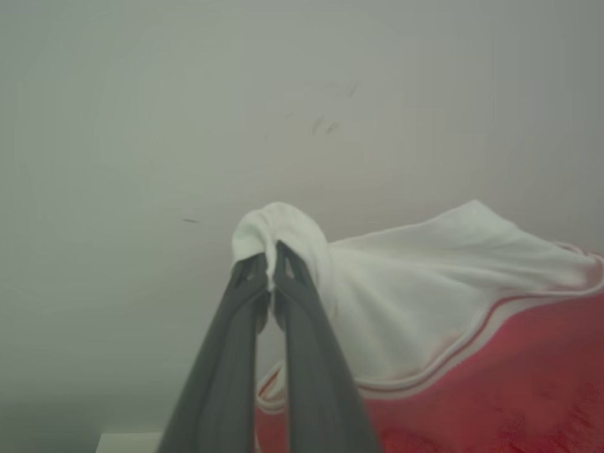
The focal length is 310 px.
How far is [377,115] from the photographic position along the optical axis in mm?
264

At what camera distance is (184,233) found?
0.31 metres

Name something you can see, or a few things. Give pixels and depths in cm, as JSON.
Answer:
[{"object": "pale wall", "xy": [69, 125], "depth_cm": 25.5}]

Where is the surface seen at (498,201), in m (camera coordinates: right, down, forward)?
(0.188, -0.024, 0.305)

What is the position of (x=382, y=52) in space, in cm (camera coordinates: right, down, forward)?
(6.4, -13.9, 24.4)

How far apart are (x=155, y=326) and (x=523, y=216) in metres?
0.41

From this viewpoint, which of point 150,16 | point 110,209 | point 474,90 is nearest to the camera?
point 150,16

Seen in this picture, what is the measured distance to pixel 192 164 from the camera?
0.903 feet

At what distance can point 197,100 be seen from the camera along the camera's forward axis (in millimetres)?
252

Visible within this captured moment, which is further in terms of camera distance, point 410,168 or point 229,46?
point 410,168

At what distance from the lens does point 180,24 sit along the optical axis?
22.7cm

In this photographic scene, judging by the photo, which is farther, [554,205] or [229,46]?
[554,205]

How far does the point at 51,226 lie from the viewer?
29.5 cm

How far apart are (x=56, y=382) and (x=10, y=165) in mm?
254

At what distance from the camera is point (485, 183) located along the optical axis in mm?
297

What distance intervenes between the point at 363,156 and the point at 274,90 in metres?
0.10

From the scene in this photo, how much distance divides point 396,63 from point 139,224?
0.28 meters

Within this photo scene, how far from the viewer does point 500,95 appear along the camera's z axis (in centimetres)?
26.2
